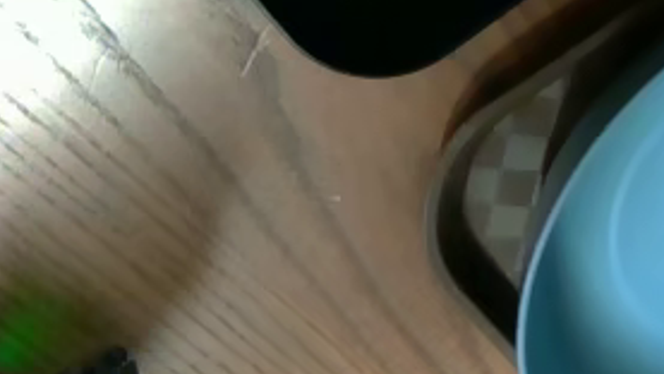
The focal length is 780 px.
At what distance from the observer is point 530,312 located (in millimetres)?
213

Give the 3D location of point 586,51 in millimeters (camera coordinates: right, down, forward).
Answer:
(73, -39, 213)

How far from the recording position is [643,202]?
240 millimetres

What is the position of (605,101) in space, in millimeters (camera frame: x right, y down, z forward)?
(74, -23, 202)

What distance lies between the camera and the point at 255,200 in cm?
24.4

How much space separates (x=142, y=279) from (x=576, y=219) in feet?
0.44

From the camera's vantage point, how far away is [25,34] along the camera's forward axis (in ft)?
0.72

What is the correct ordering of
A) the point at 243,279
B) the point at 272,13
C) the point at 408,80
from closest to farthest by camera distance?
1. the point at 272,13
2. the point at 408,80
3. the point at 243,279

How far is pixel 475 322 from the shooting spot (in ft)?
0.89

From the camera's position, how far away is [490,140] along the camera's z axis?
23.1 cm

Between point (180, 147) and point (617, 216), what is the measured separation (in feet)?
0.44

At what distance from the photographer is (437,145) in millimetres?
236

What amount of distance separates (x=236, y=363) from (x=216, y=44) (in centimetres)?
11.1

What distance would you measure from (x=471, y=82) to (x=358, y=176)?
1.76 inches

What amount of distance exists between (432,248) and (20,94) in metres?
0.12

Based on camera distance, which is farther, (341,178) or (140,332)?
(140,332)

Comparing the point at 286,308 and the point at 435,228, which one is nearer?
the point at 435,228

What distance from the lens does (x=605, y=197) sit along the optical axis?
0.775ft

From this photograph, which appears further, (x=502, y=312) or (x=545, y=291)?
(x=502, y=312)

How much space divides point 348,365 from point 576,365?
0.08 meters

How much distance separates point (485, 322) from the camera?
0.841 feet

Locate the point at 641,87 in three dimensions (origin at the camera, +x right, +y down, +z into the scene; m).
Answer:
(0.075, -0.024, 0.178)

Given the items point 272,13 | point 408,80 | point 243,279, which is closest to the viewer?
point 272,13
